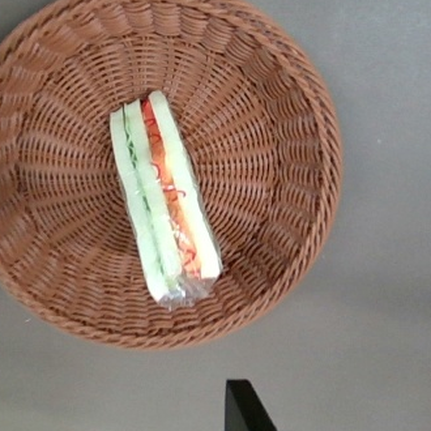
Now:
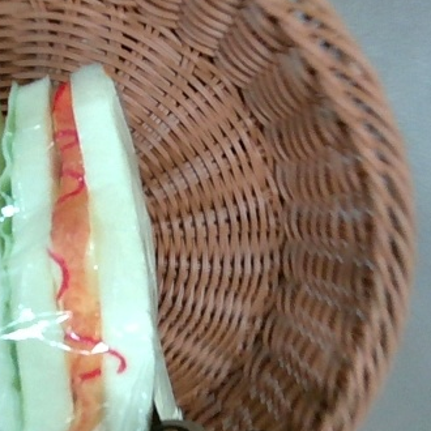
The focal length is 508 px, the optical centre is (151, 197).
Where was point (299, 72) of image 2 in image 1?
[268, 57]
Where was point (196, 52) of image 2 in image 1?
[214, 52]
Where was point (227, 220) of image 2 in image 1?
[245, 137]
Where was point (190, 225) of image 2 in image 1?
[226, 143]
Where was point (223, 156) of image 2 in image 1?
[237, 103]
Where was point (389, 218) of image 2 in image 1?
[324, 119]
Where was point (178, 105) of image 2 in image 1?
[209, 81]
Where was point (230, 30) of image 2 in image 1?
[230, 40]
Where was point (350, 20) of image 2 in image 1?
[292, 18]
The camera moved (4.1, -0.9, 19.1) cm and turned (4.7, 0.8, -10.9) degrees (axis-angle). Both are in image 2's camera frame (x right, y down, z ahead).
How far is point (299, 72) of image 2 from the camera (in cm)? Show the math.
Match in image 1: (268, 57)
Lens distortion: small
Corrected for the turn = (268, 57) rotated by (-4.7, -0.8, 10.9) degrees = (279, 124)
Shift in y = 124 - 72 = 52 px
Pixels from centre = 124 - 197 = -73 px
Depth = (focal length × move down - pixels from centre × move ahead) / shift = (508 × (-0.9) - (-73) × 19.1) / 52 = (-457.2 - (-1394.3)) / 52 = 937.1 / 52 = 18.0 cm
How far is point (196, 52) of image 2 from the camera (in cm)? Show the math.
Match in image 1: (214, 52)
Lens distortion: small
Corrected for the turn = (214, 52) rotated by (-4.7, -0.8, 10.9) degrees = (228, 110)
Shift in y = 110 - 52 = 58 px
Pixels from centre = 110 - 197 = -87 px
Depth = (focal length × move down - pixels from centre × move ahead) / shift = (508 × (-0.9) - (-87) × 19.1) / 58 = (-457.2 - (-1661.7)) / 58 = 1204.5 / 58 = 20.8 cm
